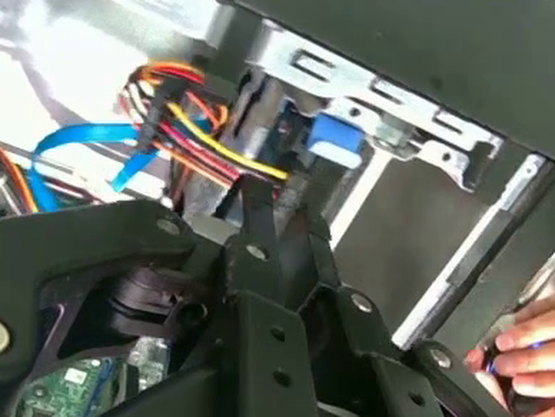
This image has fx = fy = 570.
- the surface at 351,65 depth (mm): 160
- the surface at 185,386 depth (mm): 79
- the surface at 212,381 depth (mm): 82
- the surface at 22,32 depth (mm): 297
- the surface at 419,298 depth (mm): 208
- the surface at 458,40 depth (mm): 158
